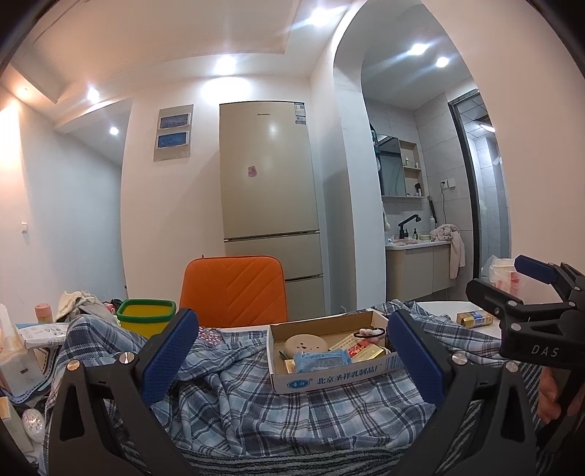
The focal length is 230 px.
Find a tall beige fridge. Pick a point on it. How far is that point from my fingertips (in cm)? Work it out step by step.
Where the fingertips would meet: at (290, 303), depth ~ 13.1 cm
Tall beige fridge: at (269, 202), depth ~ 117.6 cm
Forward = object depth - fingertip depth = 117.6 - 13.1 = 104.5 cm
Right of the fingertips ~ -11.6 cm
Down from the fingertips ~ -25.7 cm
Distance = sqrt(forward**2 + right**2 + down**2) = sqrt(104.5**2 + (-11.6)**2 + (-25.7)**2) = 108.2 cm
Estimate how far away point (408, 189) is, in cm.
193.4
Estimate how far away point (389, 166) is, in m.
1.88
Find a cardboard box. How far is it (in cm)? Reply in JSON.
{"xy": [333, 328], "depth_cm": 46.2}
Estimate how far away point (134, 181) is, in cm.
144.1
